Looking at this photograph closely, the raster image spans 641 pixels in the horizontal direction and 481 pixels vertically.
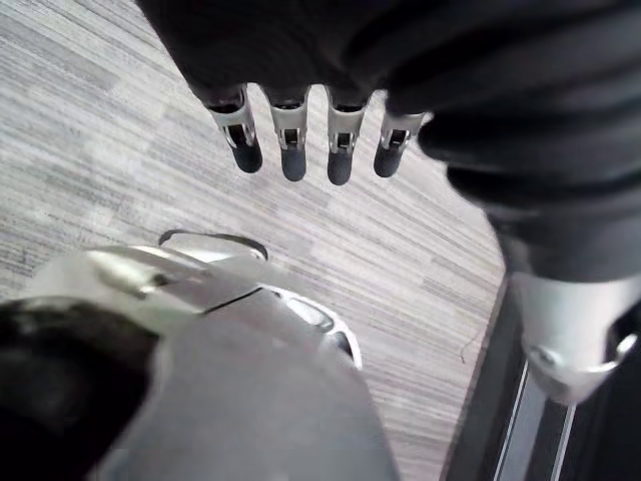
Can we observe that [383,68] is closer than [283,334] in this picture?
Yes

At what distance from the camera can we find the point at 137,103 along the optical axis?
1.664 feet

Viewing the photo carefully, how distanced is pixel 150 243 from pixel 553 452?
1.031 metres

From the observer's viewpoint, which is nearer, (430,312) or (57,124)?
(57,124)

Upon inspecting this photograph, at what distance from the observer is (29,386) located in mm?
97

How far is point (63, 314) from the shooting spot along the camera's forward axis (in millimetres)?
127

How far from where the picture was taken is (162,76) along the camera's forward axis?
52.1 centimetres

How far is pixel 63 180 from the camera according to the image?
1.537ft

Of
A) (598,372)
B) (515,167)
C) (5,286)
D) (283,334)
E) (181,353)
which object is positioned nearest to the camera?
(515,167)

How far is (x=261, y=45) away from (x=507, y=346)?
912 mm

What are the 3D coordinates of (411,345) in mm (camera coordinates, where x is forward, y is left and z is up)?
(748, -200, -235)

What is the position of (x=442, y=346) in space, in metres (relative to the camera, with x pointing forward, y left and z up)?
(0.785, -0.290, -0.249)

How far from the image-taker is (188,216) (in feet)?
1.778

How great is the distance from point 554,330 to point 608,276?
23 mm

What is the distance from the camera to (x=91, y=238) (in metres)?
0.484

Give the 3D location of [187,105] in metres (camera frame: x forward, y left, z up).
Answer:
(0.537, 0.250, 0.254)

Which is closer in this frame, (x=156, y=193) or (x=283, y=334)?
(x=283, y=334)

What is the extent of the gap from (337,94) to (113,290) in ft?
0.466

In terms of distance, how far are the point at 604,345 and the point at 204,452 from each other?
0.120m

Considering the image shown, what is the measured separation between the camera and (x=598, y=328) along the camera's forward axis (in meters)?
0.081

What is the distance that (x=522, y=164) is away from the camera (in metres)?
0.060

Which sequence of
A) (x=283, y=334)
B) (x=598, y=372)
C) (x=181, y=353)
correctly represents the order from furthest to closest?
1. (x=283, y=334)
2. (x=181, y=353)
3. (x=598, y=372)

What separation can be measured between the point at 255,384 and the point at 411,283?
2.185 ft
